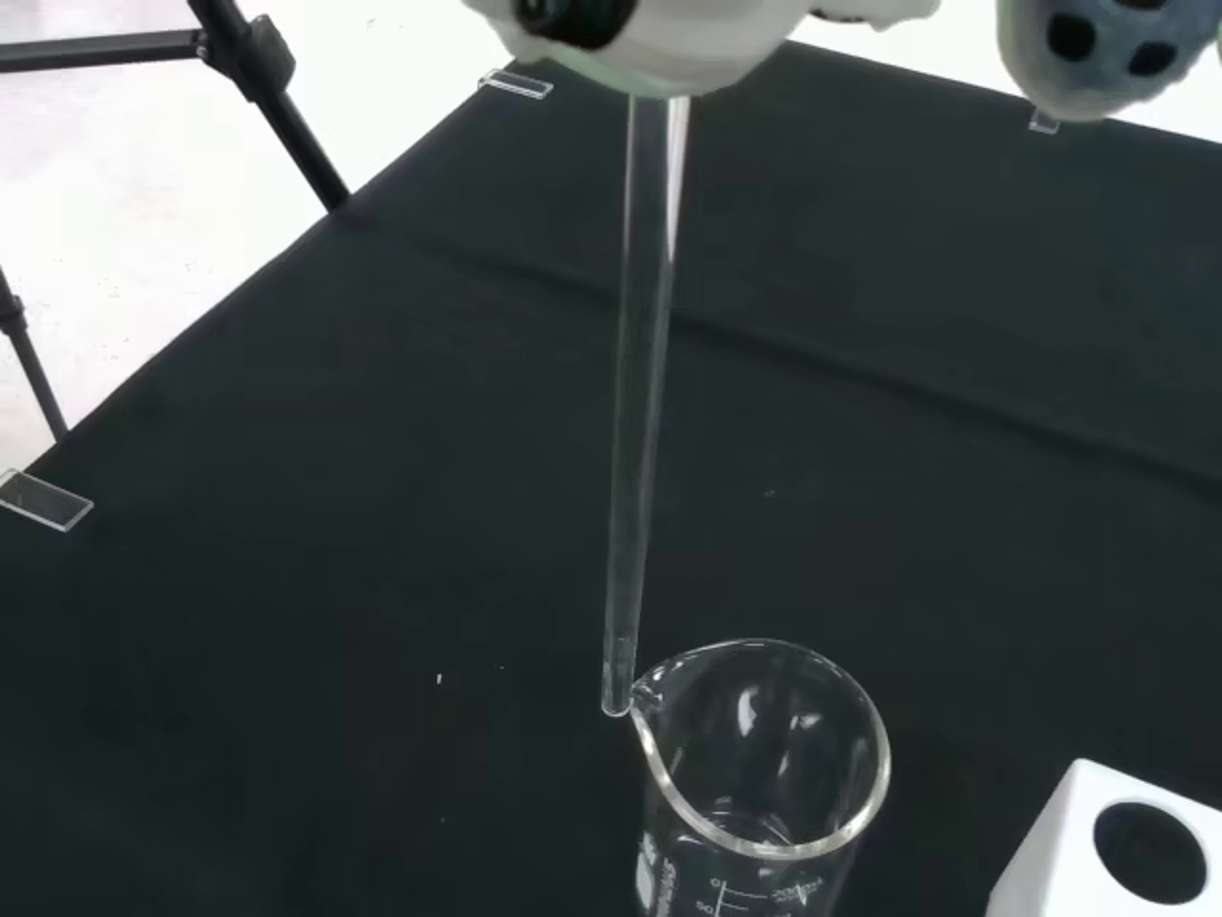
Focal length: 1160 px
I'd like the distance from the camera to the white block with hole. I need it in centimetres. 31.8cm
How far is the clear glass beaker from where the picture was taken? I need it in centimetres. 36.5cm
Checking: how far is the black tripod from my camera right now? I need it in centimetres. 61.4cm
